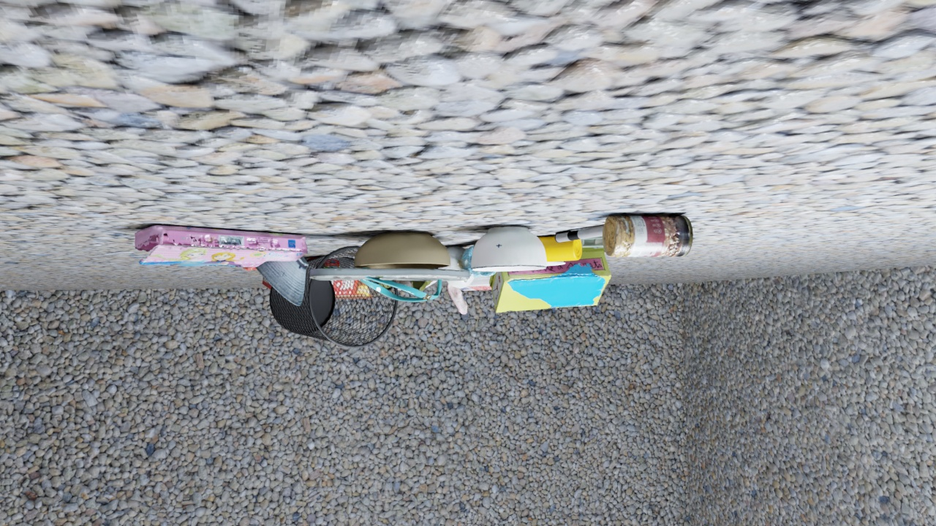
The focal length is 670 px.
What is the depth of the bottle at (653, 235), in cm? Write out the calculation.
Edge pixels: (602, 236), (692, 234)
Physical size across the view ≈ 12.1 cm
Size in the image = √((692 − 602)² + (236 − 234)²) = 90 px
Depth = focal length × physical size / size in the image = 670 × 12.1 / 90 = 90.1 cm
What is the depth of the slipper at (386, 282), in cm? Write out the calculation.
Edge pixels: (310, 278), (469, 278)
Physical size across the view ≈ 25.2 cm
Size in the image = 469 − 310 = 159 px
Depth = focal length × physical size / size in the image = 670 × 25.2 / 159 = 106.2 cm
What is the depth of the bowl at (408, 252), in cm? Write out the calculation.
Edge pixels: (355, 254), (449, 255)
Physical size across the view ≈ 14.8 cm
Size in the image = √((449 − 355)² + (255 − 254)²) = 94 px
Depth = focal length × physical size / size in the image = 670 × 14.8 / 94 = 105.5 cm
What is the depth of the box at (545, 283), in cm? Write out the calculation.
Edge pixels: (492, 284), (611, 275)
Physical size across the view ≈ 23.6 cm
Size in the image = √((611 − 492)² + (284 − 275)²) = 119 px
Depth = focal length × physical size / size in the image = 670 × 23.6 / 119 = 132.9 cm
